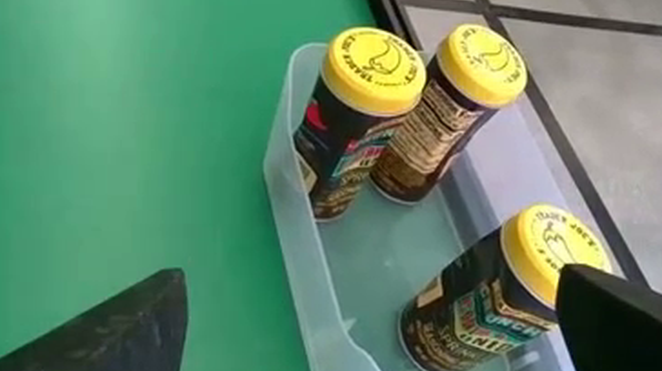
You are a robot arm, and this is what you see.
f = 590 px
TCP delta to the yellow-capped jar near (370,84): 1 inch right, 0 inches up, 7 inches forward.
